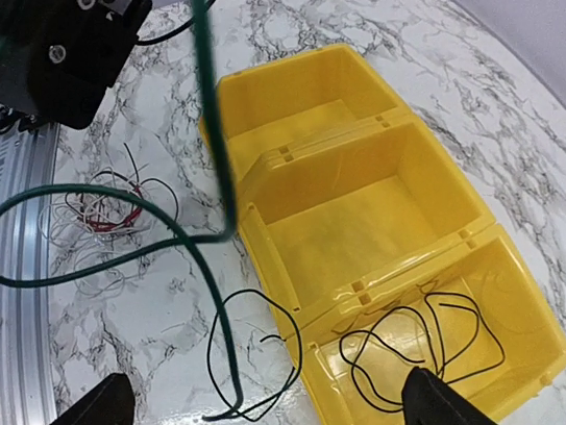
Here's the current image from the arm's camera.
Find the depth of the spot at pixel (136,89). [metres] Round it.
Roughly 0.46 metres from the viewpoint.
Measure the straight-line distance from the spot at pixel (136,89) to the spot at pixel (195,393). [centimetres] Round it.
Somewhere around 40 centimetres.
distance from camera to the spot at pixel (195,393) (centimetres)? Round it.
Somewhere near 26 centimetres.
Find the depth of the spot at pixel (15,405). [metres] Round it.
The camera is 0.25 metres from the spot at pixel (15,405).
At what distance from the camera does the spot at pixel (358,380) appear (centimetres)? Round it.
Its depth is about 26 centimetres.
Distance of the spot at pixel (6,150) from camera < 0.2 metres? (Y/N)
N
